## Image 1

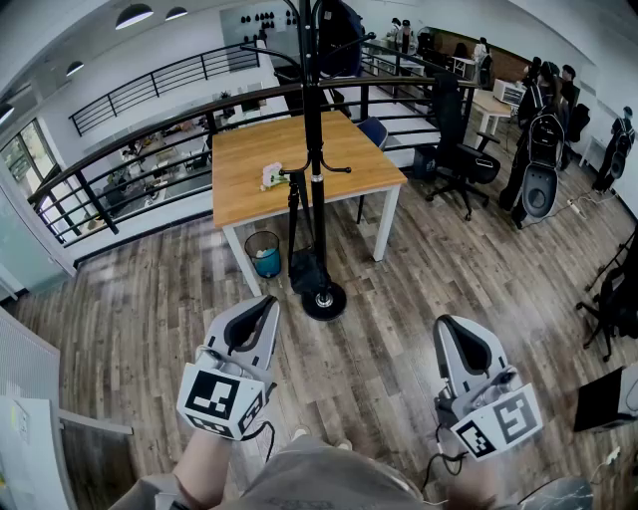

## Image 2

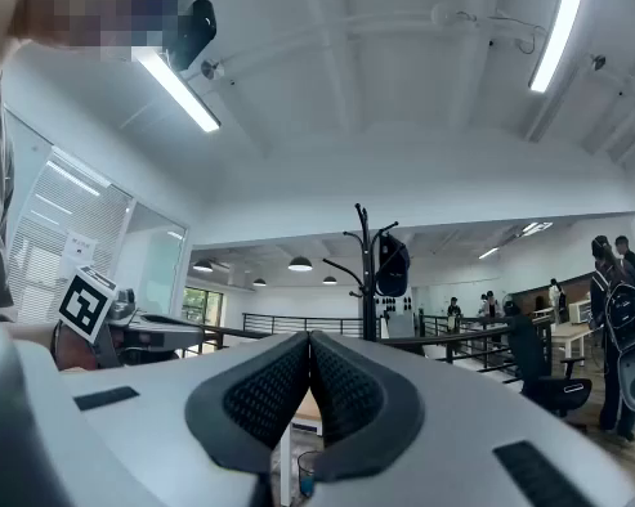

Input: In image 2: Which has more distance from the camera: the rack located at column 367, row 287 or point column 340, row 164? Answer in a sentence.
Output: Point column 340, row 164 is the farther one.
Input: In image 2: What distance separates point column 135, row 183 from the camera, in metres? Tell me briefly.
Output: Somewhere near 1.78 m.
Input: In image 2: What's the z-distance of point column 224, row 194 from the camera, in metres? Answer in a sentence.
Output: It's about 2.88 m away.
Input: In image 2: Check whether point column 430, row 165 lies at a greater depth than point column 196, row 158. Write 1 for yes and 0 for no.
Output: 0
